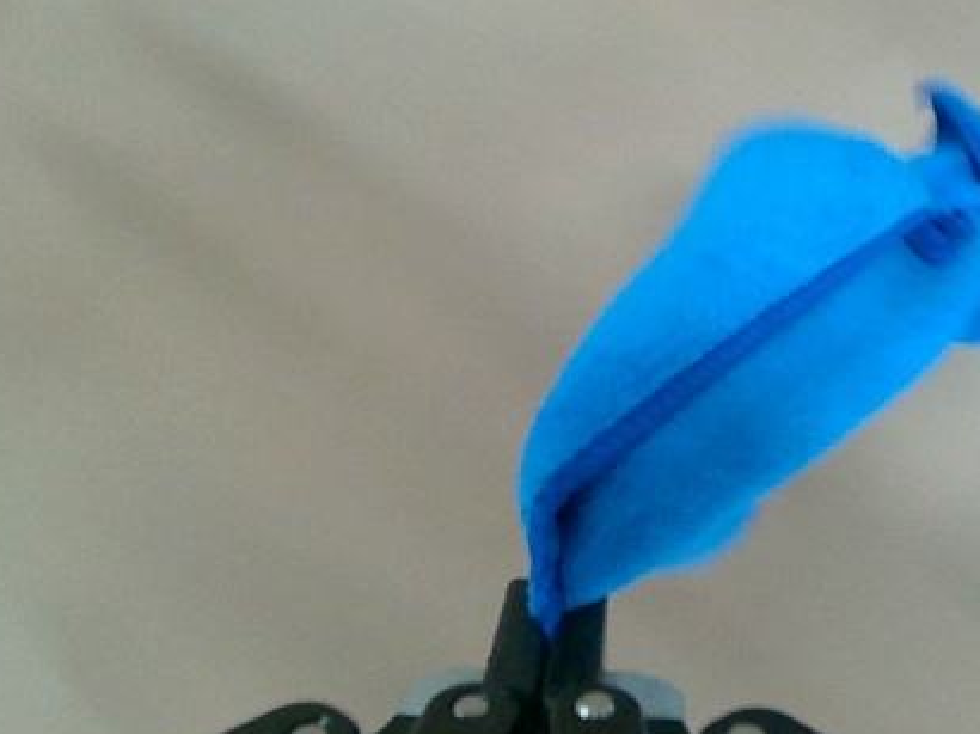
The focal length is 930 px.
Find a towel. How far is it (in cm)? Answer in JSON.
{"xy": [825, 261], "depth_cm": 14.0}
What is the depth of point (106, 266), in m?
0.659
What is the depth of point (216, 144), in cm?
63.7
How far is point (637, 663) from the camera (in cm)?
55.7
